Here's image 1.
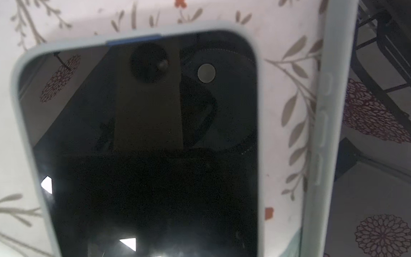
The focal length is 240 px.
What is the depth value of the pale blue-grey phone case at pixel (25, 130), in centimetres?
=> 6.7 centimetres
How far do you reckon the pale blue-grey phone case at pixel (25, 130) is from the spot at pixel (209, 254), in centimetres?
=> 7.3 centimetres
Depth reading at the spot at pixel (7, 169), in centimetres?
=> 7.4 centimetres
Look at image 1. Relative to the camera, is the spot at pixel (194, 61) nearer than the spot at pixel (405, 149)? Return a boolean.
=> True
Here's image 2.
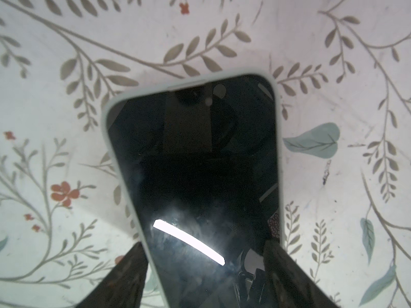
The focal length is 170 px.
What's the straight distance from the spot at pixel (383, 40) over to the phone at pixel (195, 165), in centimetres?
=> 10.1 centimetres
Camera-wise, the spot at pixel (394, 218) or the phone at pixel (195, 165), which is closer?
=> The phone at pixel (195, 165)
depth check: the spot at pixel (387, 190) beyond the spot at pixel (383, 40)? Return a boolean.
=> True
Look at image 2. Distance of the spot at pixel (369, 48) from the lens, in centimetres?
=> 7.9 centimetres
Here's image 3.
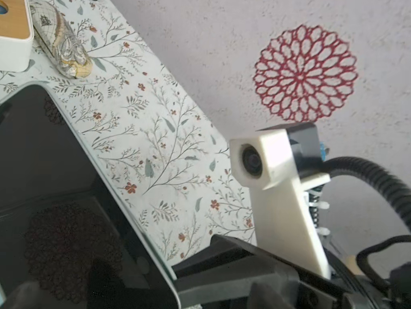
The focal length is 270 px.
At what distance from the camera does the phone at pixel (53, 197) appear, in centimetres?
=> 13.3 centimetres
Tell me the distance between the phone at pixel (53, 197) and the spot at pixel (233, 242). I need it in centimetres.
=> 12.3 centimetres
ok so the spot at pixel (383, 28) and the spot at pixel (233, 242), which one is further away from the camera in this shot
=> The spot at pixel (383, 28)
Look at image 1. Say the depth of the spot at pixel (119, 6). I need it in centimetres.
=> 7.2 centimetres
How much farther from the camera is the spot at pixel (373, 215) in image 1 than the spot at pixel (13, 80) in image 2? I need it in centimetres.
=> 3.2 centimetres
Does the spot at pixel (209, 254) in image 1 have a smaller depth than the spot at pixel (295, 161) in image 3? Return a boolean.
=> True
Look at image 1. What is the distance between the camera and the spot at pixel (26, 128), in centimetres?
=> 6.7 centimetres
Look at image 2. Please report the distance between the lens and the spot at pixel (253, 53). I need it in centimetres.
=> 7.5 centimetres
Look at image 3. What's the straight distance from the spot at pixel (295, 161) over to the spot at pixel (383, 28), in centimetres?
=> 41.7 centimetres
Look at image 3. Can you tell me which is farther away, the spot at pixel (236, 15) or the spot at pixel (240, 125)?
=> The spot at pixel (240, 125)
